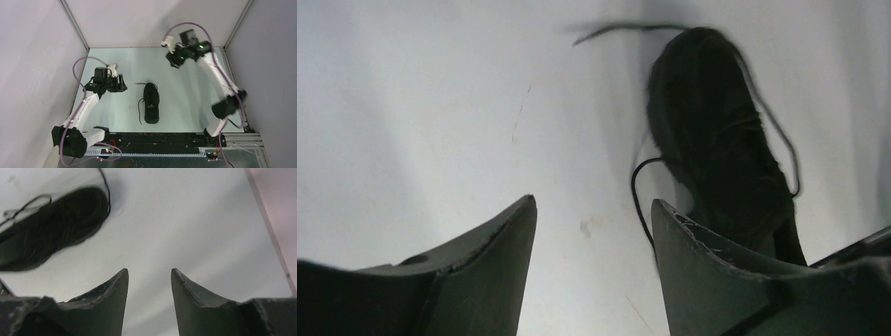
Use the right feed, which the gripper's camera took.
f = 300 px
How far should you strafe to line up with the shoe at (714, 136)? Close to 103 millimetres right.
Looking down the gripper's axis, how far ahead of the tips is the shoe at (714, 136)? That'd be 101 millimetres.
